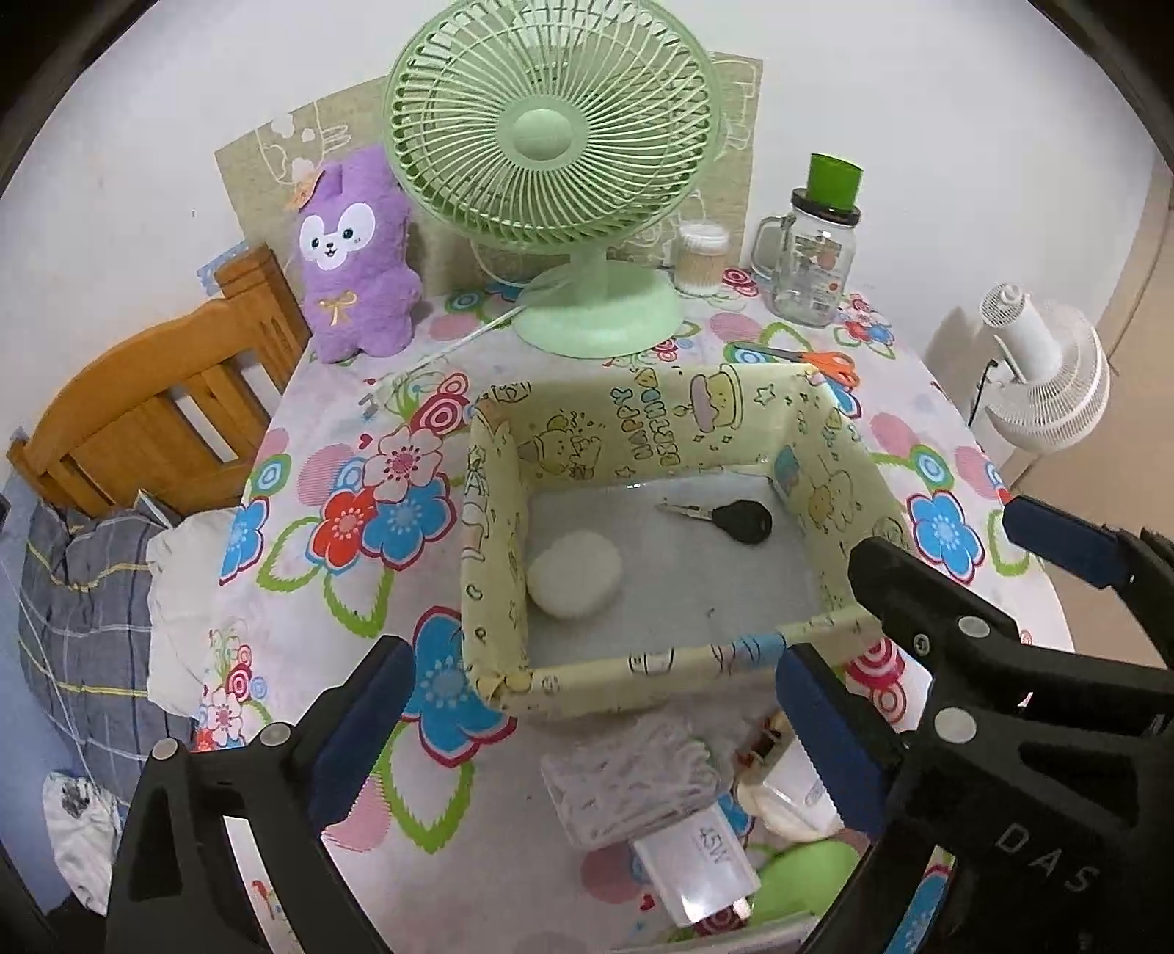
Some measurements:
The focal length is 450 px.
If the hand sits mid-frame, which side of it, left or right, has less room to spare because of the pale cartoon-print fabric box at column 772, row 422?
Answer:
Right
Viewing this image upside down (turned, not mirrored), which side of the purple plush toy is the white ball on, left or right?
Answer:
Left
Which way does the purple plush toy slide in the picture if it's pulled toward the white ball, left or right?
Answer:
Right
